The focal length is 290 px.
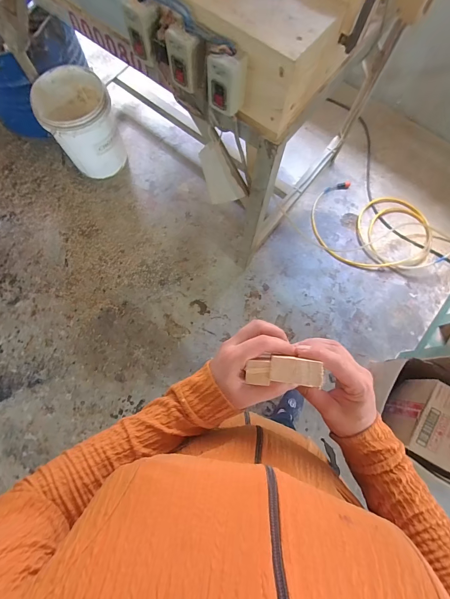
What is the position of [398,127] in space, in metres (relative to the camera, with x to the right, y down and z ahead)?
(0.971, -0.963, 1.640)

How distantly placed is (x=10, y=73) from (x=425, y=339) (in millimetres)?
2149

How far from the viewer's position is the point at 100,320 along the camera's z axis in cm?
135.2

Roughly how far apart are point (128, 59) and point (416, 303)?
1.474 meters

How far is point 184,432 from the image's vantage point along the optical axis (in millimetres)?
322

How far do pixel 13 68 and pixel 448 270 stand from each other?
87.57 inches

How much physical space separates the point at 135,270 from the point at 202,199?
0.503 m

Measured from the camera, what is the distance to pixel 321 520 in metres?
0.198

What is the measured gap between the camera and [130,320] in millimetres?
1353

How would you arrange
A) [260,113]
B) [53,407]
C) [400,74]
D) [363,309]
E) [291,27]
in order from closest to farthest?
[291,27] < [260,113] < [53,407] < [363,309] < [400,74]

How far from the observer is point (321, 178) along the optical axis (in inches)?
62.93

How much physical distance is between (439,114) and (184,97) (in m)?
1.550

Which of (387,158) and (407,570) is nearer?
(407,570)

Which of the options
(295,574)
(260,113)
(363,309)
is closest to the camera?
(295,574)

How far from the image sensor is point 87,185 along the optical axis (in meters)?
1.546

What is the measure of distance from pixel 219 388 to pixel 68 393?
1183 mm

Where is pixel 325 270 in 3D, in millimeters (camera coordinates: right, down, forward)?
(496, -145, 1440)

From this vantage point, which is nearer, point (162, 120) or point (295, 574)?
point (295, 574)

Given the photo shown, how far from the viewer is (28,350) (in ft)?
4.248

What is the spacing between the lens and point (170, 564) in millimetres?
157

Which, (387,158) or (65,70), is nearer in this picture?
(65,70)

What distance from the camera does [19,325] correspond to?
52.21 inches

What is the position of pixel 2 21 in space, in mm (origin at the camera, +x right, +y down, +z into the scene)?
(-820, -1025, 1080)
